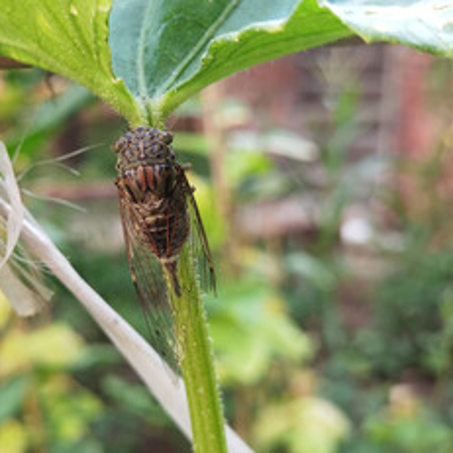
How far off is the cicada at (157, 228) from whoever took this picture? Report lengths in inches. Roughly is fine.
It's roughly 7in from the lens.
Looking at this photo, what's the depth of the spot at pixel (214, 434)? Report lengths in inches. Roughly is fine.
Depth: 7in.
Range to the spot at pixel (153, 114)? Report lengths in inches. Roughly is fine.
Approximately 7in.
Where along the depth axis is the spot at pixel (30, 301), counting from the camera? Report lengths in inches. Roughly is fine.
Its depth is about 8in.
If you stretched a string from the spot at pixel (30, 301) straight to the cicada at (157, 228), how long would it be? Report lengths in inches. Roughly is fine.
They're about 1in apart.
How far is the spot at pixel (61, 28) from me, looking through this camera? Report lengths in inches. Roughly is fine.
Around 7in.
